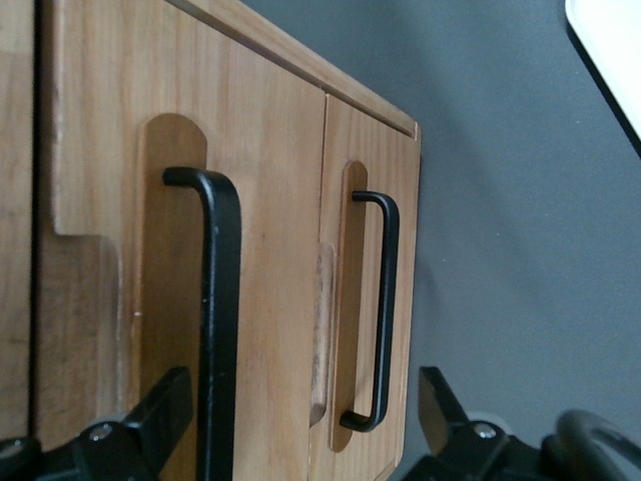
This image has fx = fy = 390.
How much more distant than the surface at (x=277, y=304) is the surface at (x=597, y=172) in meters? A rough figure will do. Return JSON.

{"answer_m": 0.09}

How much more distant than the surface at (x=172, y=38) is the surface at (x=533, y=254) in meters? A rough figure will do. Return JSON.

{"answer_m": 0.17}

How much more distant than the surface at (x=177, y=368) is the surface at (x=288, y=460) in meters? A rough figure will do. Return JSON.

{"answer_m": 0.09}

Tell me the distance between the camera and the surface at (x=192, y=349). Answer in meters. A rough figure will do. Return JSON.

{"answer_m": 0.17}

